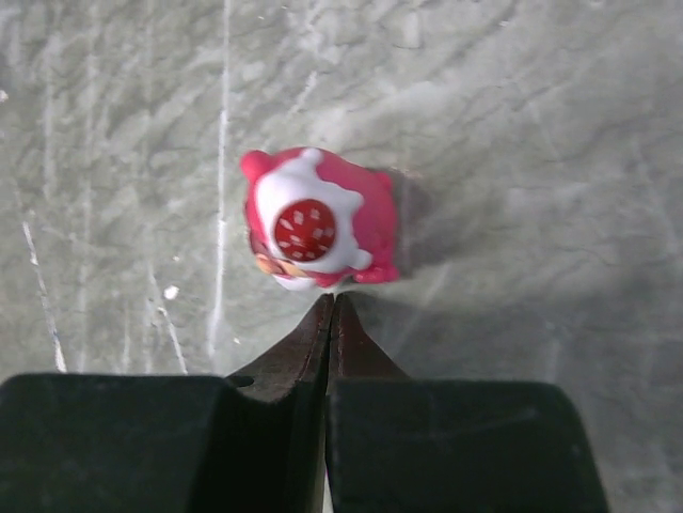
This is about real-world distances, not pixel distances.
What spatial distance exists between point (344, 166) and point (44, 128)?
0.183 meters

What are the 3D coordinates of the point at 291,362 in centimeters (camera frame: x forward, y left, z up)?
(8.6, 1.2, -2.2)

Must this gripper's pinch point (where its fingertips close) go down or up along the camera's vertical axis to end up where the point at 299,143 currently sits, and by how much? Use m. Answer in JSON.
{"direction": "up", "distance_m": 0.059}

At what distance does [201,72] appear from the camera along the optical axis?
0.166 meters

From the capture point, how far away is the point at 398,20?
13.6 cm

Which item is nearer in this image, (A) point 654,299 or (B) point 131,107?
(A) point 654,299

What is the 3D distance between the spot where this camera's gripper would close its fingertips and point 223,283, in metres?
0.052

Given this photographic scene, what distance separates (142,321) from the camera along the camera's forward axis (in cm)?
19.0

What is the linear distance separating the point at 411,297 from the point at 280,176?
7.0 centimetres

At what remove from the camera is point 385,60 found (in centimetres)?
13.8

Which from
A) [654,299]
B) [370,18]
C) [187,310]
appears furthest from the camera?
[187,310]

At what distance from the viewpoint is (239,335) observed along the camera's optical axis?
171mm

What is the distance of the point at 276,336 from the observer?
164 millimetres

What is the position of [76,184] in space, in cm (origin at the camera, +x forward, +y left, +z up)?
(19.9, 13.1, 3.3)

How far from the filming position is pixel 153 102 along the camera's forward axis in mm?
176

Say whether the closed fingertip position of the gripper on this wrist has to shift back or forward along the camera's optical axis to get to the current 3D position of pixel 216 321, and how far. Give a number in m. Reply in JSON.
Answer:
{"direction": "forward", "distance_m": 0.025}

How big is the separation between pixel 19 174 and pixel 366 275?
20.0 centimetres

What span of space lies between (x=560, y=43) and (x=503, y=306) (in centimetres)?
7.9

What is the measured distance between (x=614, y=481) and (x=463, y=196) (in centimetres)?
9.7

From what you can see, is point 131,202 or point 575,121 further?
point 131,202

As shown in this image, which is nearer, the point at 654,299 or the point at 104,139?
the point at 654,299

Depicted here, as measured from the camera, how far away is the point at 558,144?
0.122m

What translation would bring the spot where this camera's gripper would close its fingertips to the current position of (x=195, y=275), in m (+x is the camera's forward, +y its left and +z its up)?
(0.027, 0.060, 0.010)

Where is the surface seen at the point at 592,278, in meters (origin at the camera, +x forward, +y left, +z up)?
(0.122, -0.071, -0.007)

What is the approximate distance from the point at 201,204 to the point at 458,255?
0.105 metres

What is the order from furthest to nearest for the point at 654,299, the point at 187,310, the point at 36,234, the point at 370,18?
the point at 36,234, the point at 187,310, the point at 370,18, the point at 654,299

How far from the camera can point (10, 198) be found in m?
0.218
